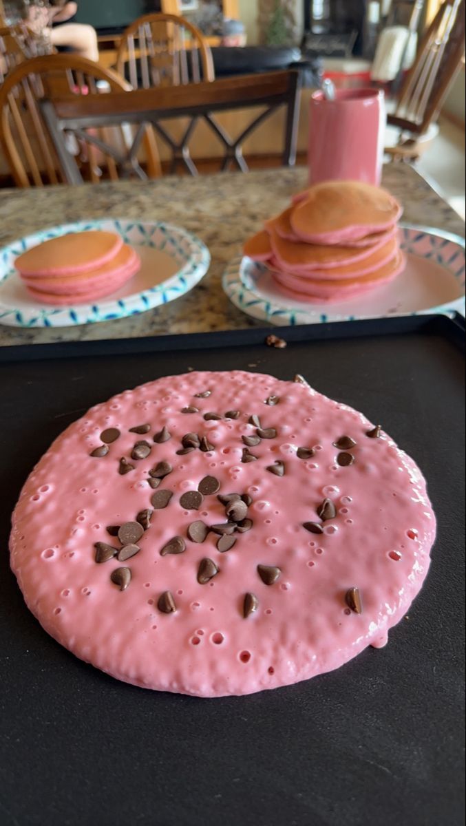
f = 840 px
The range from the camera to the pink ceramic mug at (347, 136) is 104.5cm.
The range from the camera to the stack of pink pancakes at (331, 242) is 87.0cm.
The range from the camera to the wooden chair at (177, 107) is 142.4cm.
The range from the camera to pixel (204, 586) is 64.4cm.
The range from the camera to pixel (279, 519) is 67.9cm.
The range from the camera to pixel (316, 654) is 61.9cm.
